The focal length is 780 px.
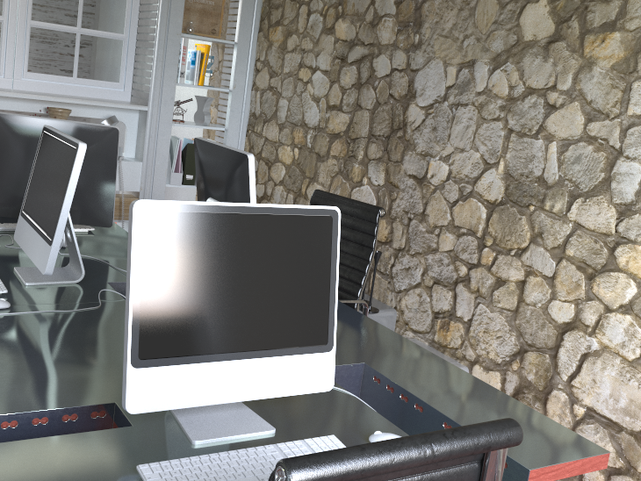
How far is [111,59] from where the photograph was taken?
16.3 ft

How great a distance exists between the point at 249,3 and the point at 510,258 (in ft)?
8.89

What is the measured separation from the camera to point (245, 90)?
16.7 ft

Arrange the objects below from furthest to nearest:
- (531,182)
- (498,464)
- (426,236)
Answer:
(426,236) > (531,182) > (498,464)

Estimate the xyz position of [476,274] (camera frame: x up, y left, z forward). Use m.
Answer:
(-0.14, -0.67, 3.33)

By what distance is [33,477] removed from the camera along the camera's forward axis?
1.39 m

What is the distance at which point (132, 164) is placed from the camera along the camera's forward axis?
15.9 feet

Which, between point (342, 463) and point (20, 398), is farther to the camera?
point (20, 398)

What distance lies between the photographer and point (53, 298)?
2.38 m

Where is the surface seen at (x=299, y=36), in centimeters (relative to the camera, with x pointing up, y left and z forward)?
(122, 12, 461)

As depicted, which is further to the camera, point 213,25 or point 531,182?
point 213,25

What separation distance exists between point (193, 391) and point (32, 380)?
446 millimetres

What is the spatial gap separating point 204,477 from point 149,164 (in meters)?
3.63

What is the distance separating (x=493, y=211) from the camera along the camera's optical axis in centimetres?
326

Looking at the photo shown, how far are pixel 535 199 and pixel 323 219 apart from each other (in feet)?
5.18

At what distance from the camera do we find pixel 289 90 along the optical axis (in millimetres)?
4698

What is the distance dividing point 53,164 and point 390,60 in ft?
6.35

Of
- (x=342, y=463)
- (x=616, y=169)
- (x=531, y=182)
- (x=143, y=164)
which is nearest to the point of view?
(x=342, y=463)

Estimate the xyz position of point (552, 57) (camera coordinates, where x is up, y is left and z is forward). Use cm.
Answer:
(71, -90, 298)

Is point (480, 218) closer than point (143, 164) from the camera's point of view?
Yes

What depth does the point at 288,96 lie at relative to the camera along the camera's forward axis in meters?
4.71

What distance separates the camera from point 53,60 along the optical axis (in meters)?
4.77

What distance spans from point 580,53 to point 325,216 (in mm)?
1616
